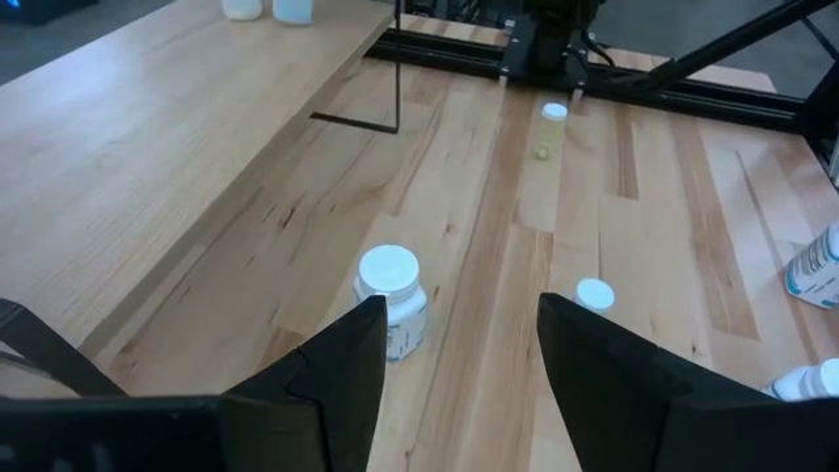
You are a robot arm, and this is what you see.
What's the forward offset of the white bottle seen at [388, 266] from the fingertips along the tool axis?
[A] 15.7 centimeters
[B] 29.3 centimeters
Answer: [A] 15.7 centimeters
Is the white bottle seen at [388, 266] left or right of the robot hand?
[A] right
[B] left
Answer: [B] left
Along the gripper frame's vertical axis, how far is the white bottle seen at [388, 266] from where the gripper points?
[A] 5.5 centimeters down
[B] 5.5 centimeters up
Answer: [A] 5.5 centimeters down
